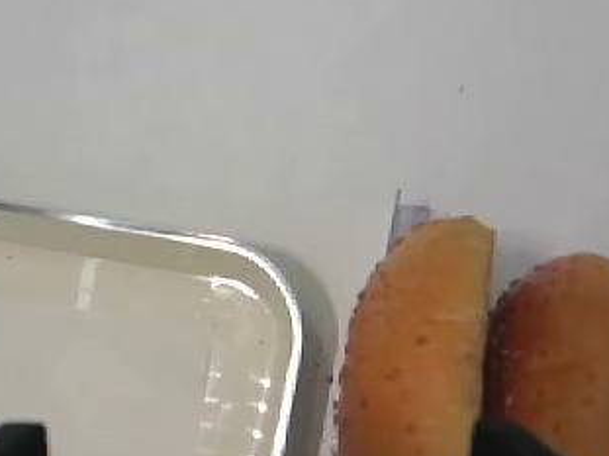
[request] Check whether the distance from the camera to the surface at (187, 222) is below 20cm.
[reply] No
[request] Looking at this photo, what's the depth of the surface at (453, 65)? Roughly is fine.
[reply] 31cm
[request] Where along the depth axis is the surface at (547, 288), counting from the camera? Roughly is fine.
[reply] 21cm
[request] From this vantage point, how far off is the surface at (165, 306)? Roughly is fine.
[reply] 31cm
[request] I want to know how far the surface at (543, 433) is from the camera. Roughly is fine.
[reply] 20cm
